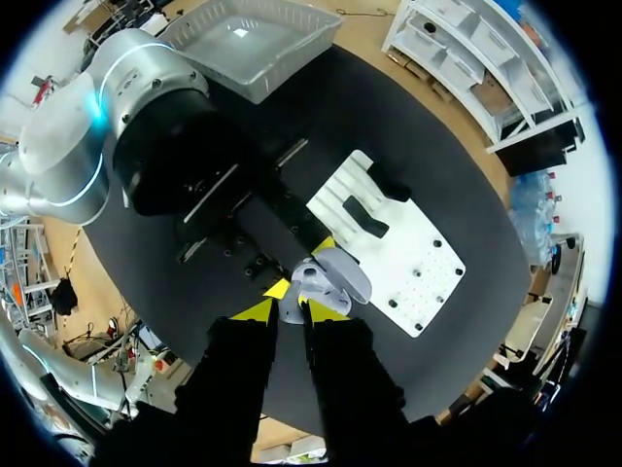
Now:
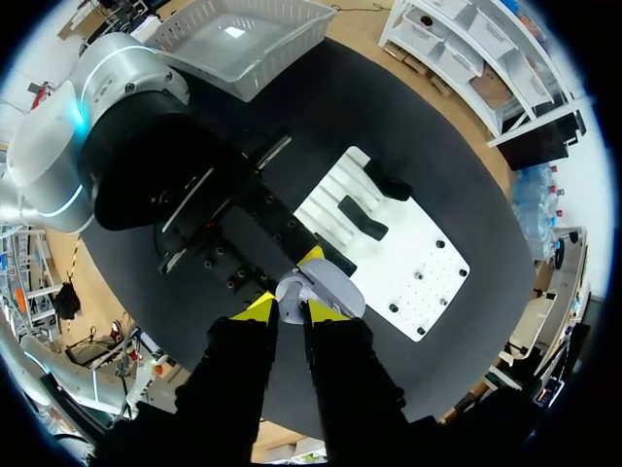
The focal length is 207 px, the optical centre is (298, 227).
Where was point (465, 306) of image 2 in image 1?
[460, 305]
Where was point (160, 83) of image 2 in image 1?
[186, 81]
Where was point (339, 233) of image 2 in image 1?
[343, 231]
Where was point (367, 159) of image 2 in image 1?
[370, 162]
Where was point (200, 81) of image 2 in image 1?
[211, 81]
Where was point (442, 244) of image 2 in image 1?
[439, 244]
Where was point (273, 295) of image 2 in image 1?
[288, 282]
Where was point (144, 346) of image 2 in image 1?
[142, 344]
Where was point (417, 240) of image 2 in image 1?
[415, 239]
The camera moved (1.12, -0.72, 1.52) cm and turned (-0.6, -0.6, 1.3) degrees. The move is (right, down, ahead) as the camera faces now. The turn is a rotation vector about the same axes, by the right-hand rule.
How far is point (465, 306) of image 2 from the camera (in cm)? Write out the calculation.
Match in image 1: (460, 305)
Lens distortion: too large to triangulate
Depth by eye ~ 26.8 cm
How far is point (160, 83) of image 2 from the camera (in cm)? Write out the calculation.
Match in image 1: (186, 81)
Lens distortion: too large to triangulate
Depth by eye ~ 9.6 cm
